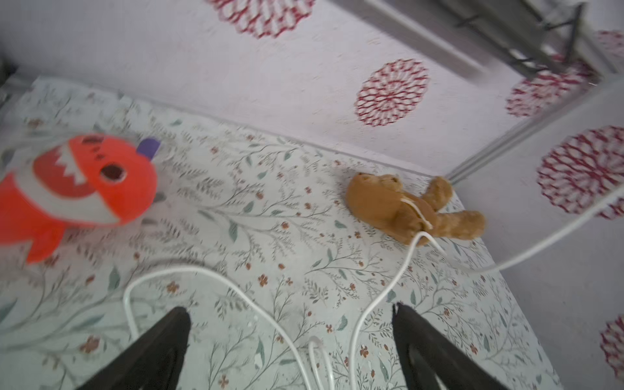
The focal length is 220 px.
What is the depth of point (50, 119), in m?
0.326
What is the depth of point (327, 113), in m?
0.533
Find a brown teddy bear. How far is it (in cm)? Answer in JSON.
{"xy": [388, 202], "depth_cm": 43.9}
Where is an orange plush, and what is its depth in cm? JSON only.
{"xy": [77, 179], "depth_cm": 22.2}
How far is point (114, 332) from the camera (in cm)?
24.3
